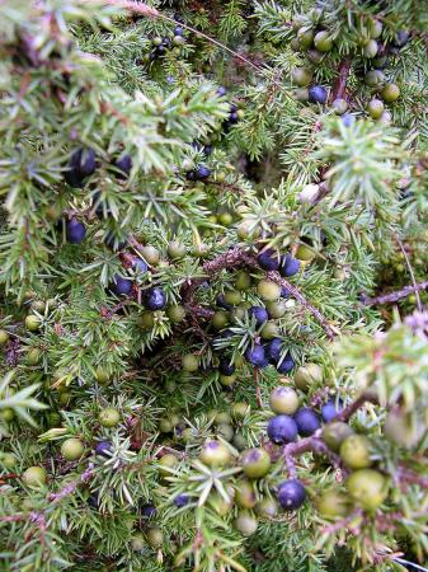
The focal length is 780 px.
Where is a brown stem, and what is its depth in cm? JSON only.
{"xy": [305, 303], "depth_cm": 24.4}
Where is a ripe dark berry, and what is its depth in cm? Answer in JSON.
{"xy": [80, 167], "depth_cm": 19.1}
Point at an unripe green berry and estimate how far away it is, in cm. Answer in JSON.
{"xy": [356, 451], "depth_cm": 16.9}
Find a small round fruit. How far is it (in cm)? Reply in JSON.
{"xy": [367, 488], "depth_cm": 16.5}
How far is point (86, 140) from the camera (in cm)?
18.3
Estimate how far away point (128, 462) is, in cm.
23.5
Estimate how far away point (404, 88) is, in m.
0.296
